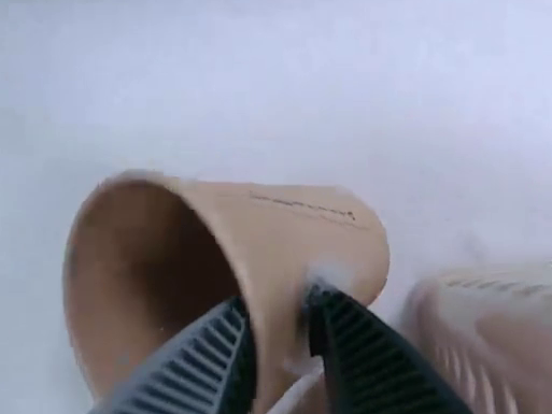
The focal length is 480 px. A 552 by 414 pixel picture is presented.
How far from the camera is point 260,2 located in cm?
21.0

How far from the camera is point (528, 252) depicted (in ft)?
0.593

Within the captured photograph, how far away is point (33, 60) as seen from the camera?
225 mm

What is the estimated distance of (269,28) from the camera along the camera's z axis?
0.208m

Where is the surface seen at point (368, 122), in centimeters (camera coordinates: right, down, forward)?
(3.8, -3.5, 19.6)

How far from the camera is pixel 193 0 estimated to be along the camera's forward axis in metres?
0.215

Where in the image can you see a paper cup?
[171,263]

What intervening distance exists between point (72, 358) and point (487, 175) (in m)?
0.184

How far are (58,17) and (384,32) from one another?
14.5cm

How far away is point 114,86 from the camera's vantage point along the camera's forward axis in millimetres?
217

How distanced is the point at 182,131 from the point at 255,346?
0.400 feet

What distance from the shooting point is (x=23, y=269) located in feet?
0.703

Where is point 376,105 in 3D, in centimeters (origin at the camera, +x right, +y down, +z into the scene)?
(4.1, -4.1, 19.7)

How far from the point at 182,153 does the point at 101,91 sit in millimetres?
46

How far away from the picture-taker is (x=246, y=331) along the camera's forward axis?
0.110 metres
